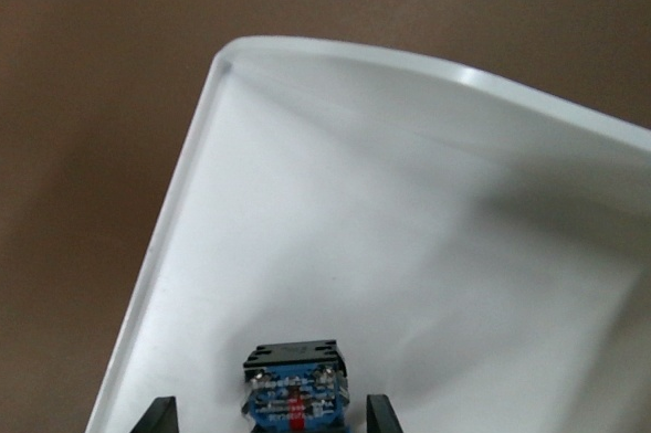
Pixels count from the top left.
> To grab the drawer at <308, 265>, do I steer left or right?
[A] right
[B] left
[A] right
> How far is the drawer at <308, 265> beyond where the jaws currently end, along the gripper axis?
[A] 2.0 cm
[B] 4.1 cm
[A] 2.0 cm
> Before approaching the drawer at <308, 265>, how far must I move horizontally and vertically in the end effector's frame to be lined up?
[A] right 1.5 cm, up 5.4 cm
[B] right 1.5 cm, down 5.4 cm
[A] right 1.5 cm, up 5.4 cm
